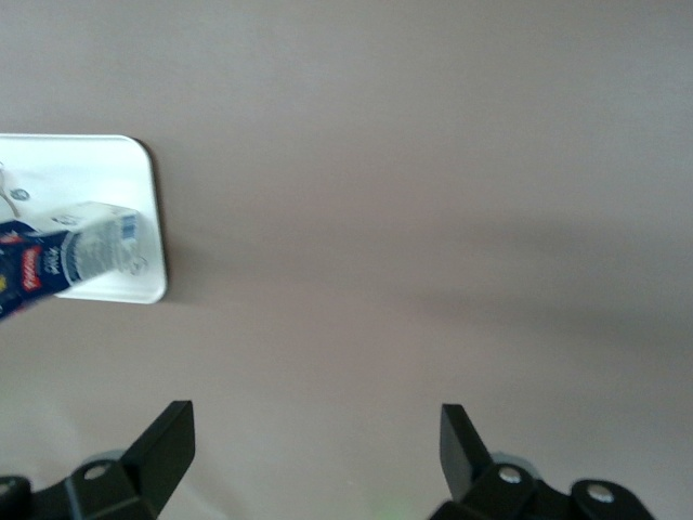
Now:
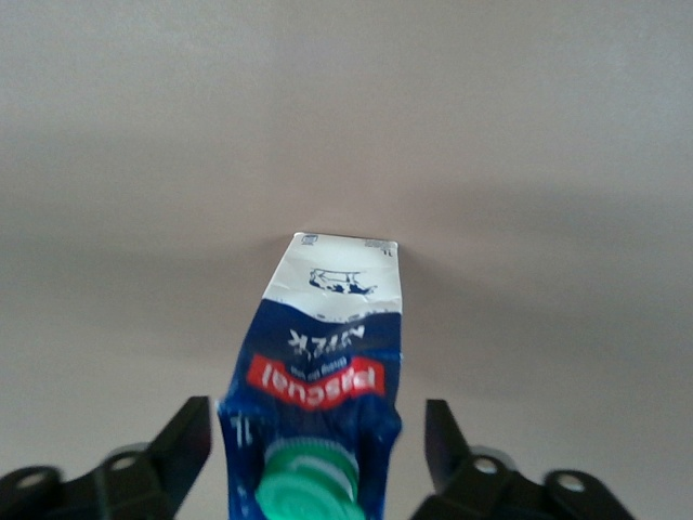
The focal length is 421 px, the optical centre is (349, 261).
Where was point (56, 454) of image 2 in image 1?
[278, 385]
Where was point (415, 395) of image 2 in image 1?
[531, 344]
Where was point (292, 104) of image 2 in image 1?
[467, 159]
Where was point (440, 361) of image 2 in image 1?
[549, 320]
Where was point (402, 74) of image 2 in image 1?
[535, 141]
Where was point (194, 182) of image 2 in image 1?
[401, 204]
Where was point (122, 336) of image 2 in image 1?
[339, 302]
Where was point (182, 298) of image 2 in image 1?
[382, 276]
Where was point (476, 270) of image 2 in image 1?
[577, 259]
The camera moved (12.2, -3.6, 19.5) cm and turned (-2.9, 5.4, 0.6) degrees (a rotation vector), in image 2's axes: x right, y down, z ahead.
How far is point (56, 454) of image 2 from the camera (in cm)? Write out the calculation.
Same point in image 1: (278, 385)
Lens distortion: small
Corrected for the turn = (278, 385) rotated by (2.9, -5.4, -0.6) degrees = (239, 365)
Shift in x = 239 - 56 = 183 px
Pixels from centre = 239 - 349 = -110 px
Depth = (focal length * move right - pixels from centre * move ahead) / shift = (421 * 12.2 - (-110) * 19.5) / 183 = (5136.2 - (-2145)) / 183 = 7281.2 / 183 = 39.8 cm
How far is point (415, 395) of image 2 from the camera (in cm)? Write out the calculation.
Same point in image 1: (531, 344)
Lens distortion: small
Corrected for the turn = (531, 344) rotated by (2.9, -5.4, -0.6) degrees = (485, 318)
Shift in y = 318 - 395 = -77 px
Pixels from centre = 318 - 261 = 57 px
Depth = (focal length * move down - pixels from centre * move ahead) / shift = (421 * (-3.6) - 57 * 19.5) / (-77) = (-1515.6 - 1111.5) / (-77) = -2627.1 / (-77) = 34.1 cm
